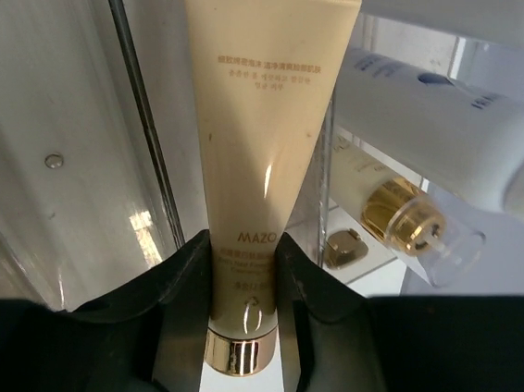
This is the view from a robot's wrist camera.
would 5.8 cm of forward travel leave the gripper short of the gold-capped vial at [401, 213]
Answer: no
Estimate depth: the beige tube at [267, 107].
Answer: 9.4 cm from the camera.
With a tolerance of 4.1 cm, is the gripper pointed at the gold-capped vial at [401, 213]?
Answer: no
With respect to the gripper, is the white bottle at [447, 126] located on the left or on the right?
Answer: Easy: right.
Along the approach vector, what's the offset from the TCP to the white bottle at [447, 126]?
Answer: 3.0 cm in the pointing direction.
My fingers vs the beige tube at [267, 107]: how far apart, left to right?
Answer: Should be 0.8 cm right.
